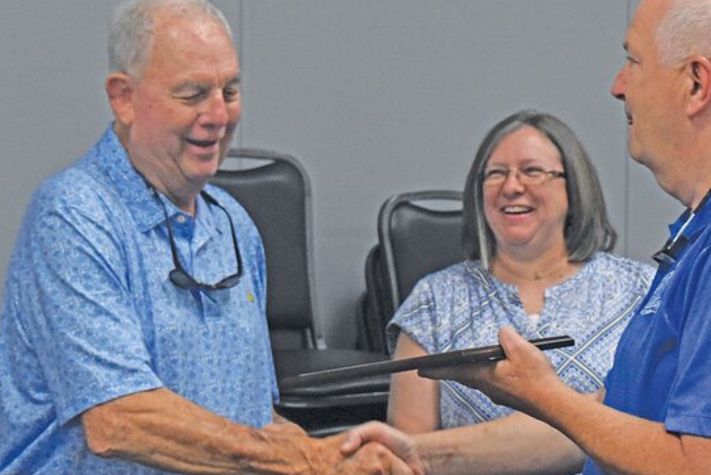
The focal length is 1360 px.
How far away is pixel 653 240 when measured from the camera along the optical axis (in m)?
4.64

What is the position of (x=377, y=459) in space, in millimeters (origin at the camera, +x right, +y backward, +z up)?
(39, -2412, -391)

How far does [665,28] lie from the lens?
172cm

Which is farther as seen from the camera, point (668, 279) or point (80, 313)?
point (80, 313)

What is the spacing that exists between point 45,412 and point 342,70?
2.20 m

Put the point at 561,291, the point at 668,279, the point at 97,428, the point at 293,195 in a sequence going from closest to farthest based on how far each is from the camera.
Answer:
the point at 668,279 < the point at 97,428 < the point at 561,291 < the point at 293,195

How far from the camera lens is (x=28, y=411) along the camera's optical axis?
7.15 ft

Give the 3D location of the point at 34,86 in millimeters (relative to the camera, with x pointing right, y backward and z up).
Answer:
(-884, -3768, 417)

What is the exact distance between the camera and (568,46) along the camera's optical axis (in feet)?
14.8

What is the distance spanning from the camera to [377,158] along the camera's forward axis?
4.23m

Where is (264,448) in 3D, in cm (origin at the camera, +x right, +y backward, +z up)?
(-15, -222, -34)

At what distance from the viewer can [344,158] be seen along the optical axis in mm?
4187

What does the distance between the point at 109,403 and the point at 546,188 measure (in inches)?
44.7

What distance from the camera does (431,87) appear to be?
4313 mm

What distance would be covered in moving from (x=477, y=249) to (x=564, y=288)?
218 mm

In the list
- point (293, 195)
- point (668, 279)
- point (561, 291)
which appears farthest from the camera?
point (293, 195)

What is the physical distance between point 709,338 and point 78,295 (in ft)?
3.33

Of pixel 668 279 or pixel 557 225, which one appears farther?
pixel 557 225

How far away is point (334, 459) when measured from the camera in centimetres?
240

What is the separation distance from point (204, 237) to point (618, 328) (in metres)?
0.85

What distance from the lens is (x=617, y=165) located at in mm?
4597

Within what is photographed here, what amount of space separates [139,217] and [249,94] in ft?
5.91

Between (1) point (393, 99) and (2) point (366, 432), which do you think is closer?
(2) point (366, 432)
